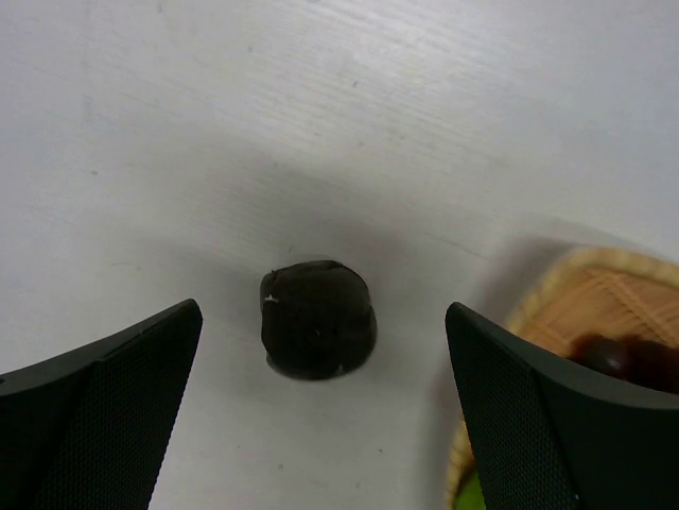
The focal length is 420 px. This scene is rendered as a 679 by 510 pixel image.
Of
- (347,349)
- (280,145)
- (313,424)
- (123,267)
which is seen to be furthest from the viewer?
(313,424)

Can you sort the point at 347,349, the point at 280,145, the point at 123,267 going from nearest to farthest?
the point at 347,349 → the point at 280,145 → the point at 123,267

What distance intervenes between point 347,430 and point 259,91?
0.614 ft

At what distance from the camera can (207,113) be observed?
0.185m

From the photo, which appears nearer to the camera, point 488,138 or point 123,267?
point 488,138

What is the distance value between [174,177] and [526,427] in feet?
0.579

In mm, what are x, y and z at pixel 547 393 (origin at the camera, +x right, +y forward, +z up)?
(38, 76, -24)

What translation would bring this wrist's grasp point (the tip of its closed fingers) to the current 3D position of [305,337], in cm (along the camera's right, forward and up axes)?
(-0.8, 1.7, -1.4)

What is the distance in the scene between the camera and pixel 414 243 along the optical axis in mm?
202

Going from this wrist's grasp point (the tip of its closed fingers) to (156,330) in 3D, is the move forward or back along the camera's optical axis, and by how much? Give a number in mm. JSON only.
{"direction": "back", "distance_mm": 35}

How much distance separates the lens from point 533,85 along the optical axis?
0.579ft

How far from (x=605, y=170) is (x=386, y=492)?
217 millimetres

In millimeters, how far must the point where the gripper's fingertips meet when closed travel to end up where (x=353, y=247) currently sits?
61

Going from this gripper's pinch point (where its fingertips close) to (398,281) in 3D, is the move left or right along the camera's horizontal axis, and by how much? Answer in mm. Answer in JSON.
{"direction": "right", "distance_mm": 36}

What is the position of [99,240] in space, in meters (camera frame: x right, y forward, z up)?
(-0.121, 0.207, 0.010)

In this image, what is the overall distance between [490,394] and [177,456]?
21.9cm

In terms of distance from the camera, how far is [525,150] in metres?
0.186

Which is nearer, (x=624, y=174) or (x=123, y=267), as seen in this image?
(x=624, y=174)

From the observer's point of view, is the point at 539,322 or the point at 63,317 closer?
the point at 539,322

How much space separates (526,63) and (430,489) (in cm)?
23.9

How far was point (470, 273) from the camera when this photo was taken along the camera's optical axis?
20.7 cm

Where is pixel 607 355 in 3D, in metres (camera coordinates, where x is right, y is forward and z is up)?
(0.125, 0.192, -0.044)

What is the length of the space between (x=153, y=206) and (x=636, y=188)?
22.7 cm

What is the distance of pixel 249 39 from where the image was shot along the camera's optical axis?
0.174m

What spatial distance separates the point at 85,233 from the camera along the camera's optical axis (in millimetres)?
206

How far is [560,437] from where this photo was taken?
2.83 inches

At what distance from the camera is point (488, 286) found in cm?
20.9
